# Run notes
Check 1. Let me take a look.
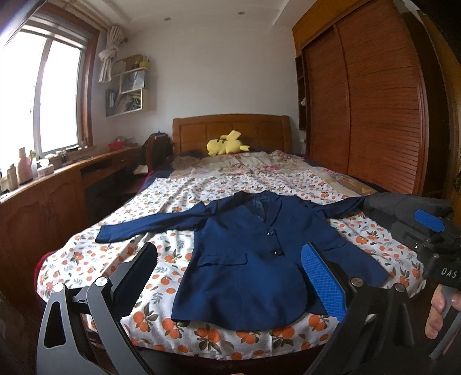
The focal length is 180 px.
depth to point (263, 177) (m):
1.2
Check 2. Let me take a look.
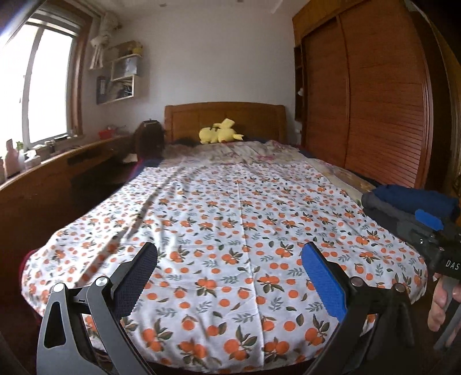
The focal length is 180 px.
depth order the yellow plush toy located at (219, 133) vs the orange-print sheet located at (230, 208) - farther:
yellow plush toy
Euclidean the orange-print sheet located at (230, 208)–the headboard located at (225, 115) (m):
1.6
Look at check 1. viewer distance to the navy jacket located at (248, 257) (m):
0.4
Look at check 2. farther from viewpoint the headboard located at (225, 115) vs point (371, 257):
headboard located at (225, 115)
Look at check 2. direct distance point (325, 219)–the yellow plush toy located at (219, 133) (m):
1.5
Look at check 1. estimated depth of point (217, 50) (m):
1.8
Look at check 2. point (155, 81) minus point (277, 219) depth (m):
1.2
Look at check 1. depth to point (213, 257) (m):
0.5
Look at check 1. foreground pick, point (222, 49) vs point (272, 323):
point (272, 323)
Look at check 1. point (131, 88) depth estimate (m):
1.7
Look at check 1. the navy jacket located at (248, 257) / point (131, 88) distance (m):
2.3
